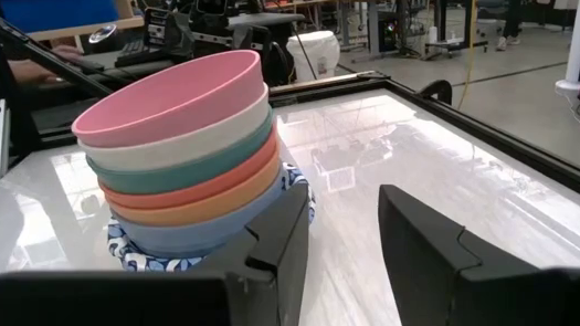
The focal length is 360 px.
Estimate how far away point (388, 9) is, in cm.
482.6
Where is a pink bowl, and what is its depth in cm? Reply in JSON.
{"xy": [167, 97], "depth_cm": 34.8}
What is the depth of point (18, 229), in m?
0.45
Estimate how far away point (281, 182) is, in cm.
31.6
